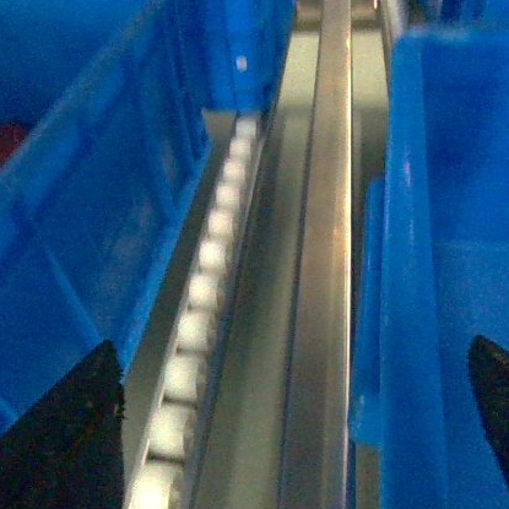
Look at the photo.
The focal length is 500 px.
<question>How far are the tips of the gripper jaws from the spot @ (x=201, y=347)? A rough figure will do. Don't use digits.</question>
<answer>two hundred fifty-two millimetres</answer>
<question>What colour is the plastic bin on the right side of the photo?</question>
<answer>Blue</answer>
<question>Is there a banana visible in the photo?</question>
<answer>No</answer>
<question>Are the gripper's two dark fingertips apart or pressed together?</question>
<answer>Apart</answer>
